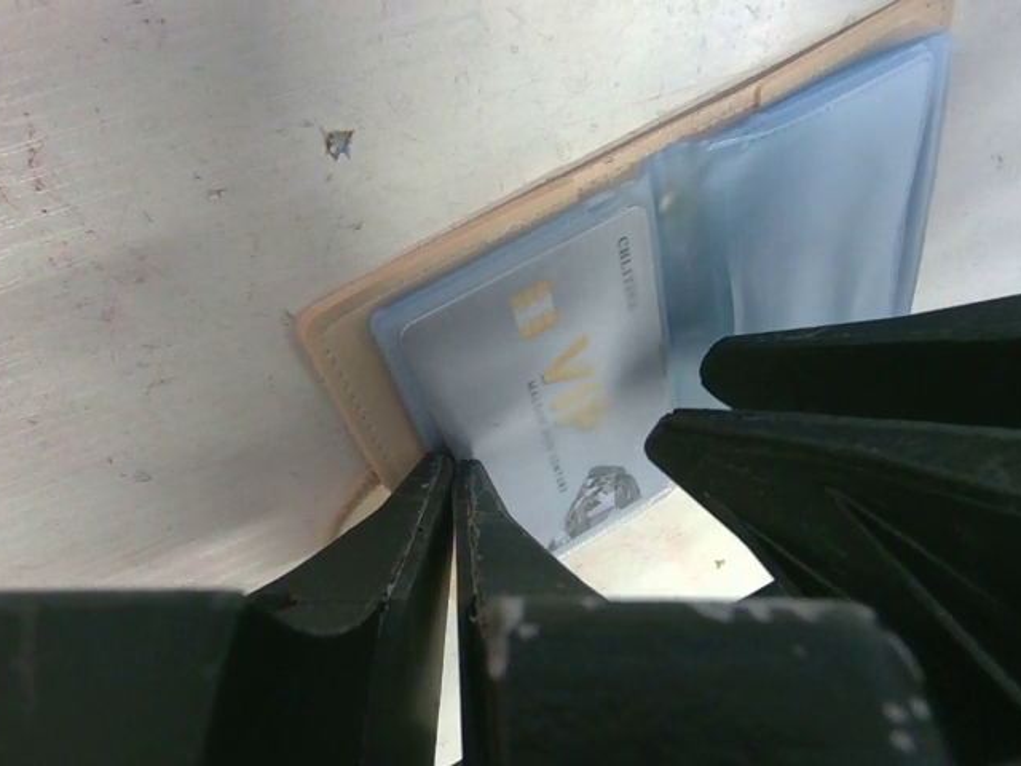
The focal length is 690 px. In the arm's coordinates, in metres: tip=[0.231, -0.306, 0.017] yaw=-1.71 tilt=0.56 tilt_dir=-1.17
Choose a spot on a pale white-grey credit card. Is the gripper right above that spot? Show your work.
Pale white-grey credit card: pixel (533, 358)
Where the gripper would land: (436, 447)
Error right in the image ≈ 0.020 m
Error up in the image ≈ 0.020 m
Image right, in the arm's axes = (cos(yaw), sin(yaw)) = (cos(-1.71), sin(-1.71)) = (-0.139, -0.990)
Image up, in the arm's axes = (-sin(yaw), cos(yaw)) = (0.990, -0.139)
Move = error right · image right + error up · image up = 0.020 · (-0.139, -0.990) + 0.020 · (0.990, -0.139) = (0.017, -0.023) m
Target = tip + move = (0.231, -0.306) + (0.017, -0.023) = (0.248, -0.329) m
Length of the move = √(0.017² + (-0.023)²) = 0.029 m
Lined up (within 0.02 m)? 0.029 ≥ 0.02, so no
